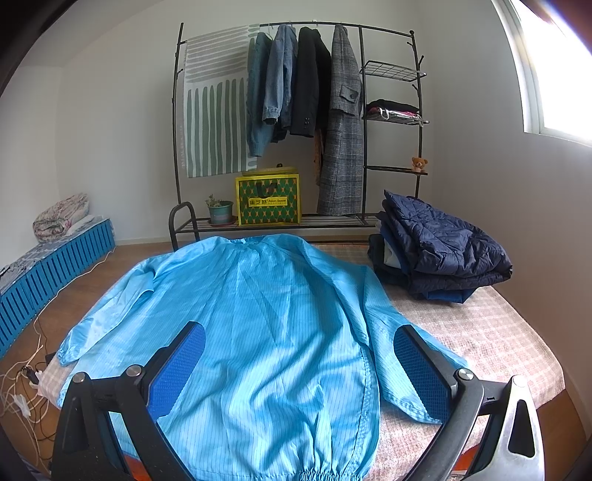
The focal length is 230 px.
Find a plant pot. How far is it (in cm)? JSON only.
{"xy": [221, 214], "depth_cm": 124.4}
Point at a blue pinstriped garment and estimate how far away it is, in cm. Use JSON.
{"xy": [278, 400], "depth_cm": 26.2}
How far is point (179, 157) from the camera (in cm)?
116.8
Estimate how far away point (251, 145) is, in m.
0.906
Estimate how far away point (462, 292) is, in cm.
41.1
